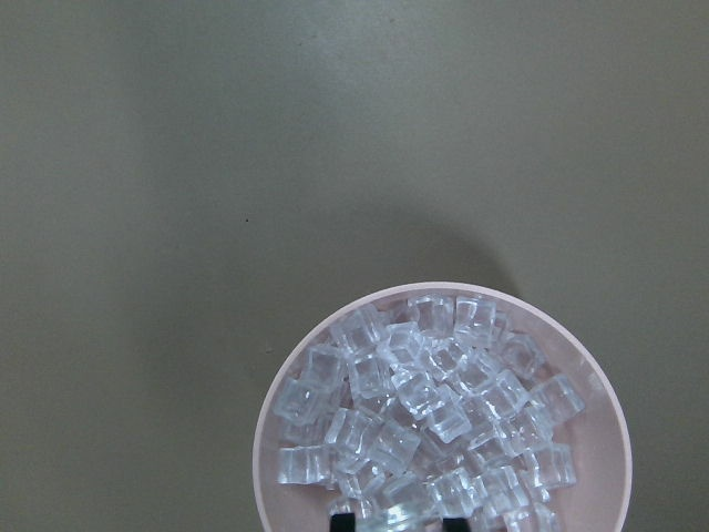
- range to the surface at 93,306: 37.6 centimeters.
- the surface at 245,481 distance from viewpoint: 37.5 centimeters.
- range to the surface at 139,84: 36.9 centimeters.
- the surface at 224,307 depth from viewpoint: 37.2 centimeters.
